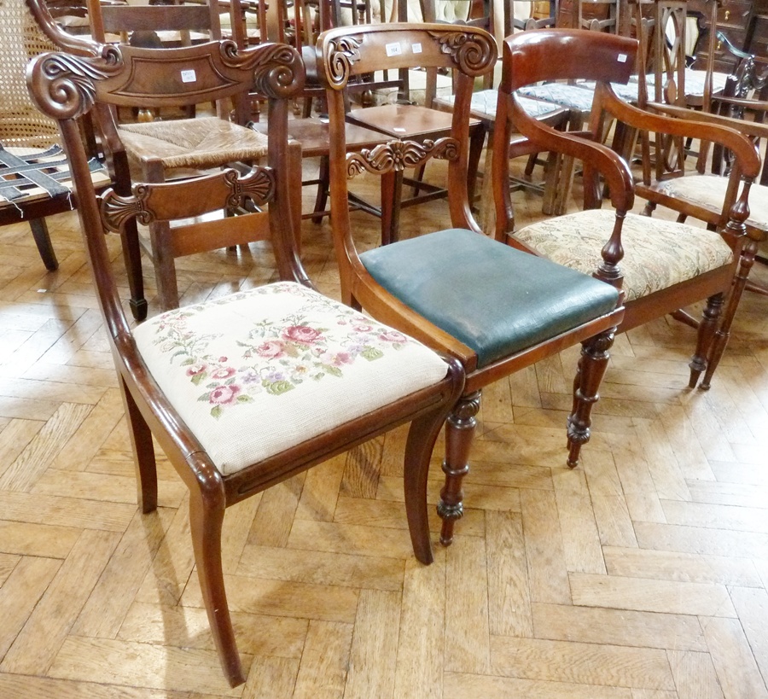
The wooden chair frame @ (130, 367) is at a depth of 1433 mm.
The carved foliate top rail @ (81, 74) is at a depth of 1371 mm.
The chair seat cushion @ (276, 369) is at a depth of 1363 mm.
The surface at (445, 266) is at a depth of 1662 mm.
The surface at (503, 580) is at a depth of 1672 mm.
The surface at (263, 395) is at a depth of 1315 mm.
